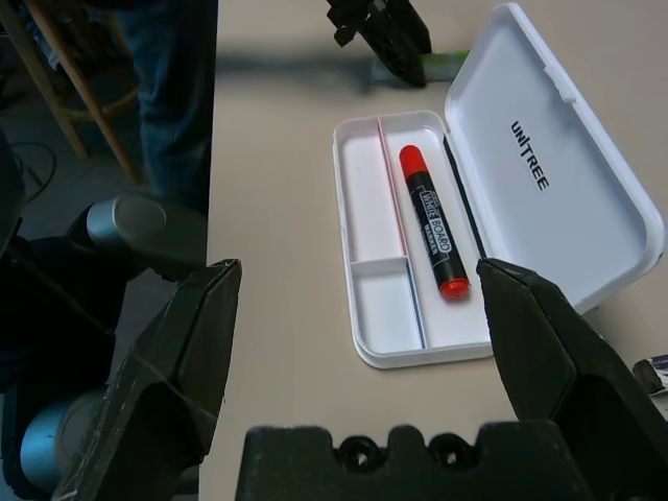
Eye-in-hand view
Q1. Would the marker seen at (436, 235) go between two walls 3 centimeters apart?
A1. yes

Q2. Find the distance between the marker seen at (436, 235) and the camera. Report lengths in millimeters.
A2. 257

